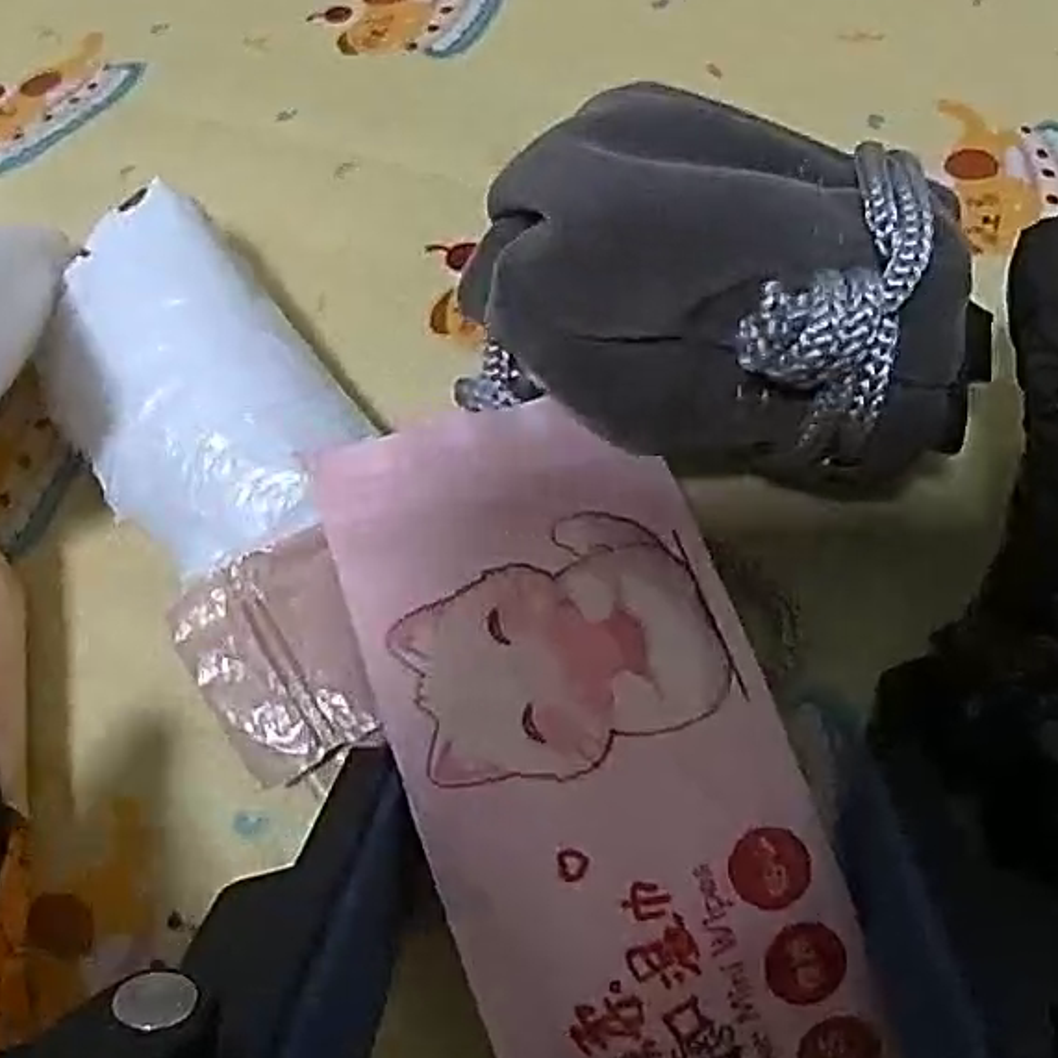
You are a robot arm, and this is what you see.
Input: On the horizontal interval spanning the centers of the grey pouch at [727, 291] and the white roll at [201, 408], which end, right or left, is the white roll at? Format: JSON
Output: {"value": "left"}
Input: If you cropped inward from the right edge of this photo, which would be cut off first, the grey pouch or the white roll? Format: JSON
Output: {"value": "the grey pouch"}
